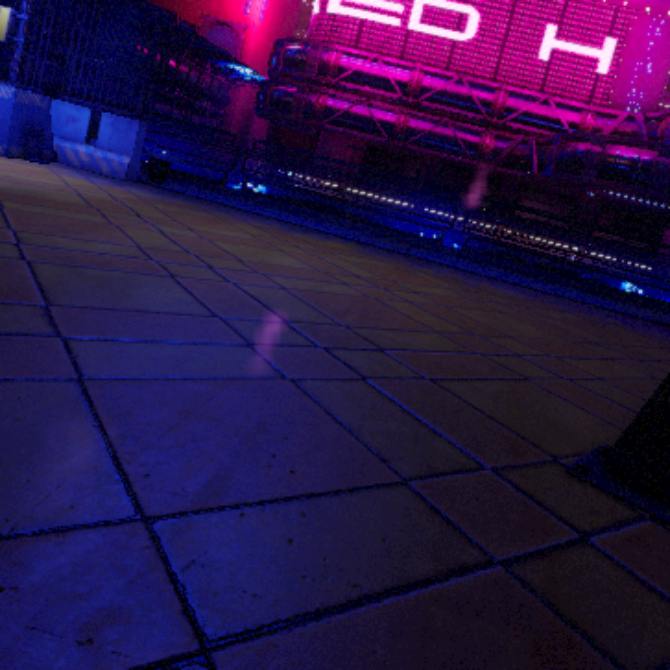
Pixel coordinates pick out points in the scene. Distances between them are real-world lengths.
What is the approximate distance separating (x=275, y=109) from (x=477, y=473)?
130 ft

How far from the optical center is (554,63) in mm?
31468

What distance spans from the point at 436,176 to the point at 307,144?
719 inches

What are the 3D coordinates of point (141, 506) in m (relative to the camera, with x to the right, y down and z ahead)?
(-0.50, 0.43, 1.68)

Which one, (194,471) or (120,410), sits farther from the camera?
(120,410)

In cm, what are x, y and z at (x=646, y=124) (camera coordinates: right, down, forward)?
(1664, -1121, 2885)

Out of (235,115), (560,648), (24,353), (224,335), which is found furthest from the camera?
(235,115)

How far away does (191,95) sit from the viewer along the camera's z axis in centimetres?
3978

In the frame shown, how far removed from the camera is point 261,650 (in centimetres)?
132

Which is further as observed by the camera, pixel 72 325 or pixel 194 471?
pixel 72 325

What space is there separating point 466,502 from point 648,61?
36849mm

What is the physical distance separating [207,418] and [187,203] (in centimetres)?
710

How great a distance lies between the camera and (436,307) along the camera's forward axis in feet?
18.2

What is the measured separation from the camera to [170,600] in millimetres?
1392

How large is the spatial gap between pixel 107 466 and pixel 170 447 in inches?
8.5

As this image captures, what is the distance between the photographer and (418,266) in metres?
8.30

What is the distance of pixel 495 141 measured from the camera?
31753 millimetres

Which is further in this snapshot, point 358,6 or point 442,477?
point 358,6

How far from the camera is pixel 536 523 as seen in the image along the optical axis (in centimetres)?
206

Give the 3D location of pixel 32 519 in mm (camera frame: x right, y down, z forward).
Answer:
(-704, 419, 1542)

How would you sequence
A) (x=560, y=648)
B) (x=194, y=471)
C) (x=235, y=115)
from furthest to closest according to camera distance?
(x=235, y=115), (x=194, y=471), (x=560, y=648)

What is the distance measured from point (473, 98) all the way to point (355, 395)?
108 feet

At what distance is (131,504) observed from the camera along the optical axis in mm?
1678
